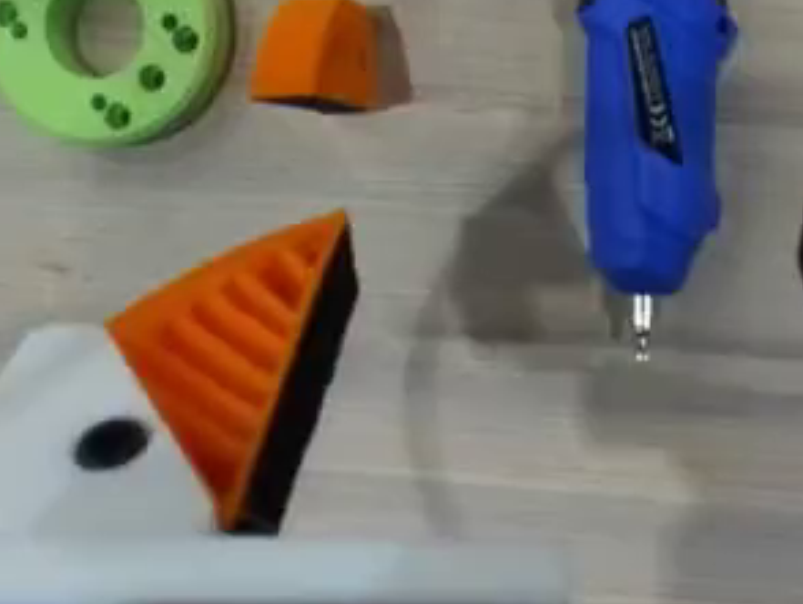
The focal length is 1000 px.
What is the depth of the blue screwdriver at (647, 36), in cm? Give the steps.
Physical span ≈ 5.3 cm
Edge pixels: (588, 39), (733, 34)
Span in the image = √((733 - 588)² + (39 - 34)²) = 145 px
Distance from the camera = focal length × physical span / span in the image = 1000 × 5.3 / 145 = 36.6 cm
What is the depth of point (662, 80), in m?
0.340
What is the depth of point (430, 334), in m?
0.388
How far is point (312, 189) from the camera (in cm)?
38.9
